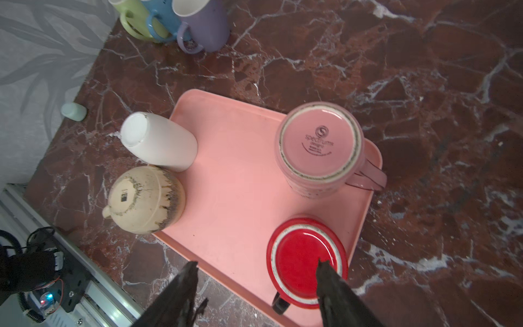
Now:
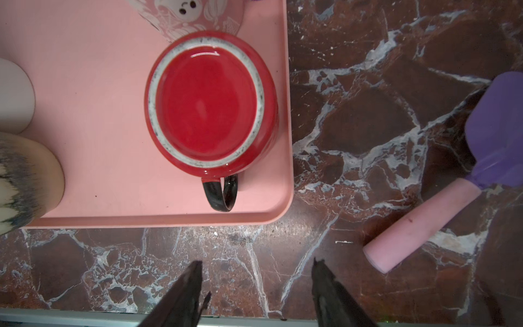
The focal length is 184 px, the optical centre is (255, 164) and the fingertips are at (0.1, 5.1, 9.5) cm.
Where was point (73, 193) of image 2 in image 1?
[182, 224]
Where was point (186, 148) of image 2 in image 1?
[282, 277]
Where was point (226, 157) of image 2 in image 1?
[305, 299]
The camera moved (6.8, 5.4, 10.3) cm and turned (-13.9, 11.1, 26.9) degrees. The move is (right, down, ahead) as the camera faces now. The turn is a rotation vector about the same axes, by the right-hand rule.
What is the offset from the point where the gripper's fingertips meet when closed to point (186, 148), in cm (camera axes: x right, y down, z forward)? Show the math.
Same point in image 1: (282, 277)
Lens distortion: small
Corrected for the turn = (282, 277) rotated by (13.9, -11.1, -26.9) degrees = (279, 209)
Shift in x = 279 - 186 = 93 px
Pixels from centre = 279 - 255 = 24 px
Depth = (focal length × move right - pixels from centre × move ahead) / shift = (184 × 6.8 - 24 × 10.3) / 93 = (1251.2 - 247.2) / 93 = 1004 / 93 = 10.8 cm
Right of the camera = (x - centre x) × depth / focal length = (186 - 255) × 10.8 / 184 = -4.0 cm
Down from the camera = (y - centre y) × depth / focal length = (148 - 164) × 10.8 / 184 = -0.9 cm
From the fingertips = (right, down, depth) - fingertips = (-4.0, -0.9, 10.8) - (0.1, 5.1, 9.5) = (-4.1, -6.0, 1.3) cm
Would the fingertips close on that exact spot? no
